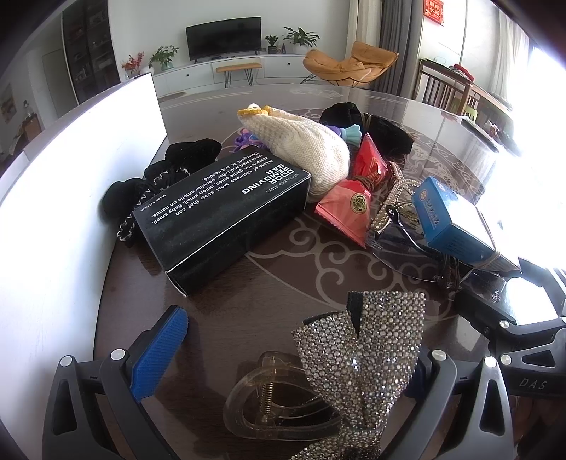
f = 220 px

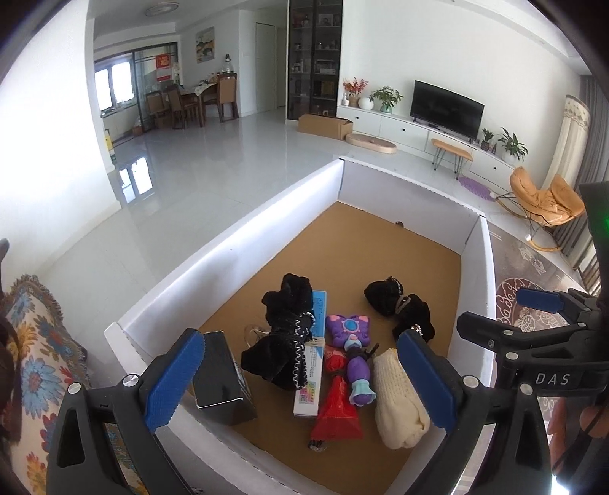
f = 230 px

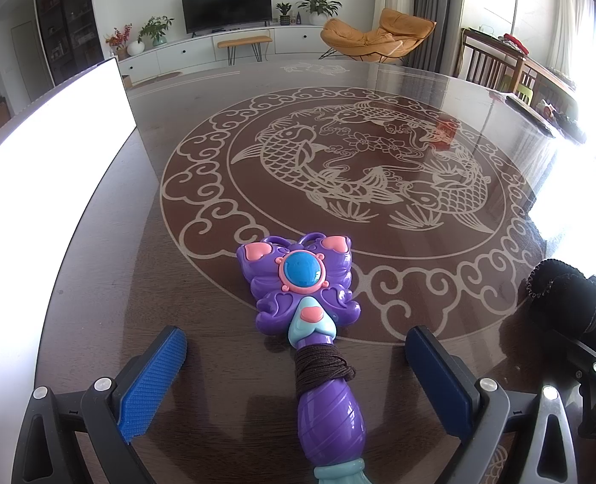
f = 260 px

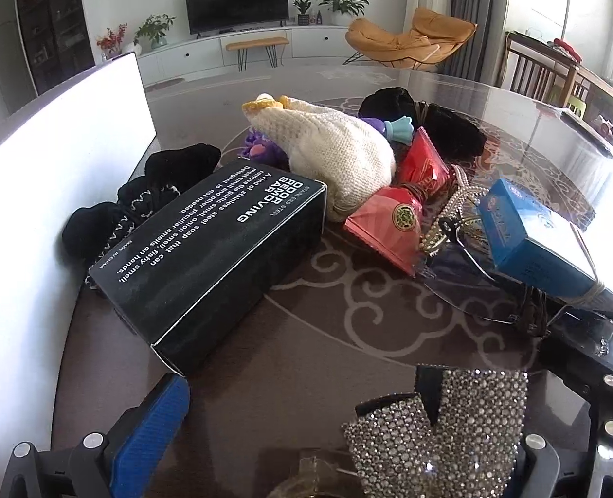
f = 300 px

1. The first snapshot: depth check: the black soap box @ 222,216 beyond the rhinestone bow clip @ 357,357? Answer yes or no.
yes
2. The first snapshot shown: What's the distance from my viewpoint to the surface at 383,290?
about 4.9 inches
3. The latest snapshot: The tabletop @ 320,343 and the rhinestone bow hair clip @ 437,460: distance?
about 3.0 inches
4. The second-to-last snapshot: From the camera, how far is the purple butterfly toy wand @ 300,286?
about 4.2 inches
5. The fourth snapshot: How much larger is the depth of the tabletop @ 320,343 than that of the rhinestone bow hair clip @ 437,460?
about 2.8 inches
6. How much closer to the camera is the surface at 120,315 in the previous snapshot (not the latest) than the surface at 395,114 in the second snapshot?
86.7 inches
